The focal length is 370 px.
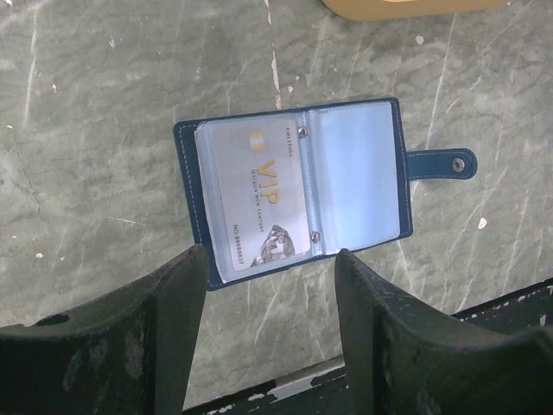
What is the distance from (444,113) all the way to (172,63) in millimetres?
204

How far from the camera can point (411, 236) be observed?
0.949 ft

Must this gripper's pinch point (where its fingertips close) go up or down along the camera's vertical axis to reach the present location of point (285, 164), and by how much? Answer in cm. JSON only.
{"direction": "up", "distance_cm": 4.5}

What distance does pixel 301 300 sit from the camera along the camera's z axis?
0.261 meters

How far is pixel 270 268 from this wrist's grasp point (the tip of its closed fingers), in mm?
90

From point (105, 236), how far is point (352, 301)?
0.521ft

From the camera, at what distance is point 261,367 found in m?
0.256

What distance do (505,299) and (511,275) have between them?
2.3 cm

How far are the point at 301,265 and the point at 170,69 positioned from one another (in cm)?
14.9

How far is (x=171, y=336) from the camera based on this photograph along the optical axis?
10.2 centimetres

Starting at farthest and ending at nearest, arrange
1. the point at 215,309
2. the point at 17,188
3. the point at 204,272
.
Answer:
the point at 215,309 → the point at 17,188 → the point at 204,272

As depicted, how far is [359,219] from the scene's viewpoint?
0.254 meters

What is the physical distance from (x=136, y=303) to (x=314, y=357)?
21.2 centimetres

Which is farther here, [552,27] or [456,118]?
[552,27]

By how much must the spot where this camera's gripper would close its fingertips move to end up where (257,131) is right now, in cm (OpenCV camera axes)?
(-0.9, -6.4, 7.5)

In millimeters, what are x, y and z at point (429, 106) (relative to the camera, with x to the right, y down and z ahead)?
(116, -77, 281)

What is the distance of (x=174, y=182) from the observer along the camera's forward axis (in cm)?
22.3

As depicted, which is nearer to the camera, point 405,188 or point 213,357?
point 213,357

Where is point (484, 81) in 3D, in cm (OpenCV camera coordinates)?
(16.9, -10.2, 29.8)

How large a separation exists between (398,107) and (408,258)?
0.380ft

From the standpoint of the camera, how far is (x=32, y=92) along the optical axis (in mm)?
194

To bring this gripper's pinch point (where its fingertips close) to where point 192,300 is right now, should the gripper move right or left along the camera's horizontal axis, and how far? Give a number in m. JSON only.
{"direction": "left", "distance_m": 0.026}

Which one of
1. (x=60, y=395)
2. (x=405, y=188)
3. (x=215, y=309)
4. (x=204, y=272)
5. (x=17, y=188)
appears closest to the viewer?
(x=60, y=395)

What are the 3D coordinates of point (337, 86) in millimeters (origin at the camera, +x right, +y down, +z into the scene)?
(42, -83, 253)

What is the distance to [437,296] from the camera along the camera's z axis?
30.5 cm

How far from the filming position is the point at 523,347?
0.122 feet

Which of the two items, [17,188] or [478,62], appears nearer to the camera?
[17,188]
